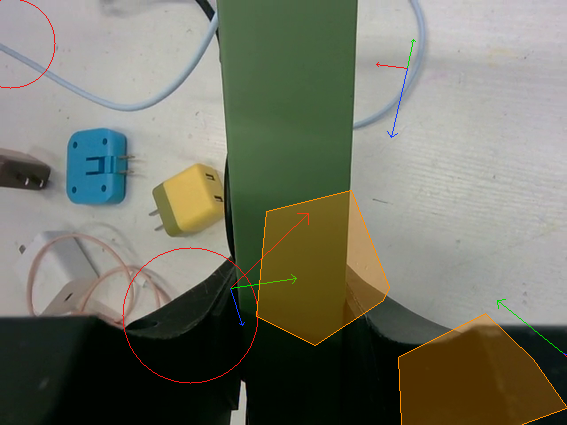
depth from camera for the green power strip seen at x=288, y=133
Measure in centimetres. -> roughly 7.7 cm
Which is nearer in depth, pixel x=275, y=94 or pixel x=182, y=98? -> pixel x=275, y=94
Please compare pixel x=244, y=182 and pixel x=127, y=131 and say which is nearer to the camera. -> pixel x=244, y=182
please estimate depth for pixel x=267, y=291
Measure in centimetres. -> roughly 9.0 cm
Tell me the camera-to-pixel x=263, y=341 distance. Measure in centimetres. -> roughly 9.5 cm
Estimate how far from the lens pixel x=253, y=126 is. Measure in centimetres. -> roughly 7.6 cm
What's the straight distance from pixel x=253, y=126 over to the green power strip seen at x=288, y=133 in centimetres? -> roughly 0.8 cm
